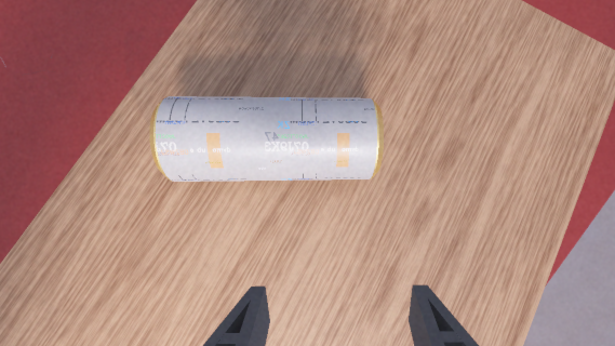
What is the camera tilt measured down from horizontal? About 78°.
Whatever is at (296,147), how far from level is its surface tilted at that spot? About 28°.
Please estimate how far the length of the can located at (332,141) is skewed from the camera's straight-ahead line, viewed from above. About 89°.
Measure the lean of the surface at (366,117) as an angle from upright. About 78°.
